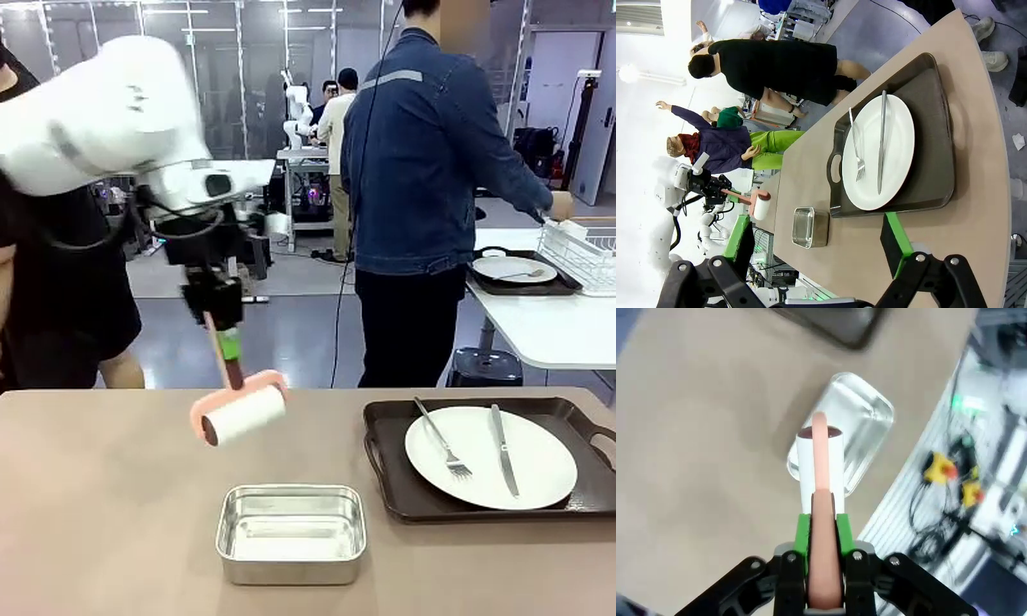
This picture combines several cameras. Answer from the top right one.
What's the depth to the point at x=904, y=156 in mm? Roughly is fine.
about 418 millimetres
What's the camera's distance to the point at x=708, y=21 in mm? Roughly is fine.
about 3416 millimetres
Tell me how far into the scene the tray seen at x=937, y=128 sits, measured from the camera. Report lengths in mm. Roughly is fine.
about 370 millimetres
